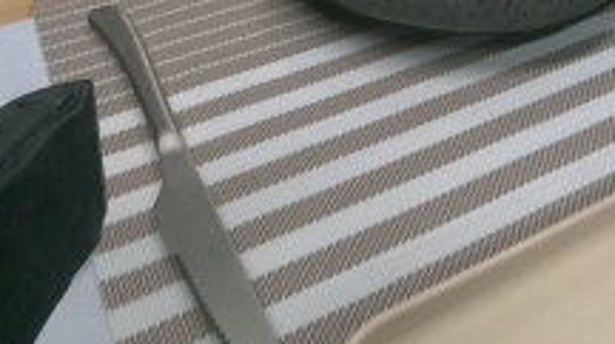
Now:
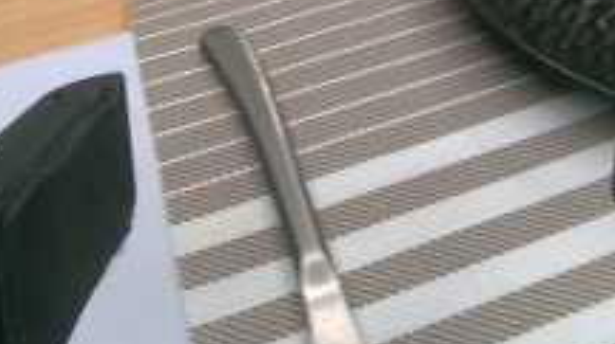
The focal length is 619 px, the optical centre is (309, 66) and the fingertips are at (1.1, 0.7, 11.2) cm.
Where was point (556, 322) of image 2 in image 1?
[340, 159]
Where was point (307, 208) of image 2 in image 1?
[167, 111]
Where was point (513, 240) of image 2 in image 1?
[315, 117]
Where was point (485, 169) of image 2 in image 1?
[298, 79]
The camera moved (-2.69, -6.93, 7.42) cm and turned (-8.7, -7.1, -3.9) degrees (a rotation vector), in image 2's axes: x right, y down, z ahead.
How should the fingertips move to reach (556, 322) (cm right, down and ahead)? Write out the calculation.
Match in image 1: (340, 159)
Lens distortion: small
Without the rotation = (340, 159) rotated by (8.7, 7.1, 3.9) degrees = (414, 69)
Shift in y = 69 - 322 = -253 px
Pixels from centre = 69 - 66 = 3 px
Depth = (focal length * move down - pixels from centre * move ahead) / shift = (619 * (-6.93) - 3 * 7.42) / (-253) = (-4289.67 - 22.26) / (-253) = -4311.93 / (-253) = 17.0 cm
Right of the camera = (x - centre x) * depth / focal length = (556 - 309) * 17.0 / 619 = 6.8 cm
Down from the camera = (y - centre y) * depth / focal length = (322 - 66) * 17.0 / 619 = 7.0 cm
Offset = (right, down, depth) - fingertips = (6.8, 7.0, 17.0) - (1.1, 0.7, 11.2) = (5.7, 6.3, 5.8) cm
Between the fingers? no
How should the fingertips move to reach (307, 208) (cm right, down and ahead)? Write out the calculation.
Match in image 1: (167, 111)
Lens distortion: small
Without the rotation = (167, 111) rotated by (8.7, 7.1, 3.9) degrees = (246, 10)
Shift in y = 10 - 208 = -198 px
Pixels from centre = 10 - 66 = -56 px
Depth = (focal length * move down - pixels from centre * move ahead) / shift = (619 * (-6.93) - (-56) * 7.42) / (-198) = (-4289.67 - (-415.52)) / (-198) = -3874.15 / (-198) = 19.6 cm
Right of the camera = (x - centre x) * depth / focal length = (307 - 309) * 19.6 / 619 = -0.1 cm
Down from the camera = (y - centre y) * depth / focal length = (208 - 66) * 19.6 / 619 = 4.5 cm
Offset = (right, down, depth) - fingertips = (-0.1, 4.5, 19.6) - (1.1, 0.7, 11.2) = (-1.2, 3.8, 8.4) cm
Between the fingers? no
